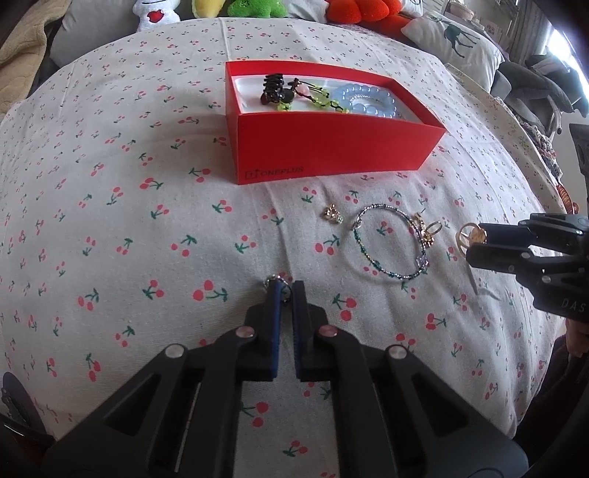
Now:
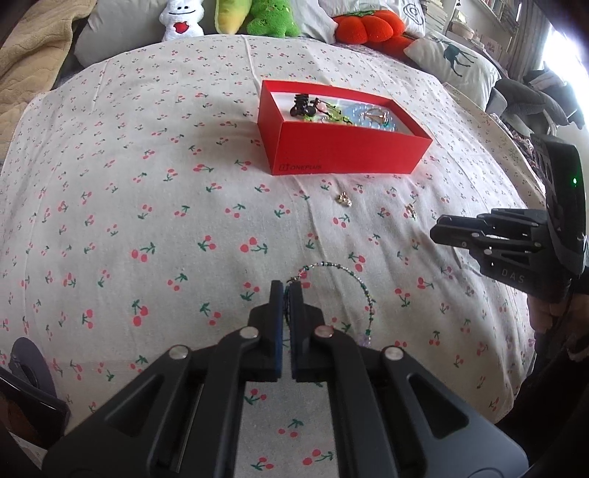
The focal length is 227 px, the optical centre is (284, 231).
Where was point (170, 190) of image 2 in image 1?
[113, 217]
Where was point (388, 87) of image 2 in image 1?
[387, 67]
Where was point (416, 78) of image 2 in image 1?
[416, 58]
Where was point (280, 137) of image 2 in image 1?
[238, 135]
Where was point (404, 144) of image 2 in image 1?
[410, 134]
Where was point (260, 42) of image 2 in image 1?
[238, 23]
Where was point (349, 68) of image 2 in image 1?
[341, 47]
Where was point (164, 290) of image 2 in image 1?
[113, 345]
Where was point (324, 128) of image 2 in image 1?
[305, 118]
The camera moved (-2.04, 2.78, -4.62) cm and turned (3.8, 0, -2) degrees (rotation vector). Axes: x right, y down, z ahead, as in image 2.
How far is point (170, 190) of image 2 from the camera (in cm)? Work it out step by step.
Match in image 1: (113, 217)
Lens distortion: too large to triangulate
Depth by eye ≈ 16.6 cm
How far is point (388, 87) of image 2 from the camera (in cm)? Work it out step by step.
Match in image 1: (387, 67)
Lens distortion: too large to triangulate
Depth by eye ≈ 39.9 cm
